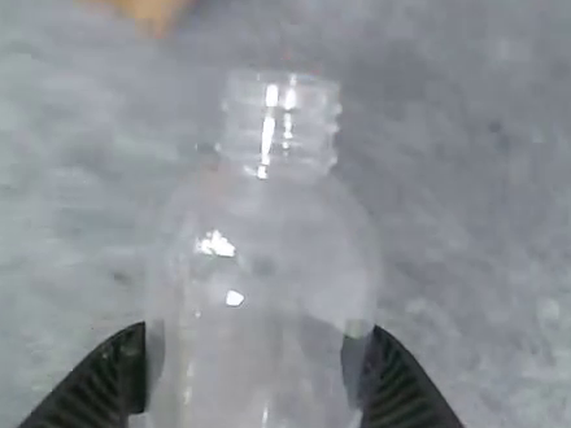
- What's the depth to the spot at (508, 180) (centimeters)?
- about 20.8 cm
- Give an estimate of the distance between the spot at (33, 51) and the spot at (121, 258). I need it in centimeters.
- about 7.0 cm
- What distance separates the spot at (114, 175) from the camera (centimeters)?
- about 19.0 cm
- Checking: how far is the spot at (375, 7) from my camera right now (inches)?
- about 7.4 in
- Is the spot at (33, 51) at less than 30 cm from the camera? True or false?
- true
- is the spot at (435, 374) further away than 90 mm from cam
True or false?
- true
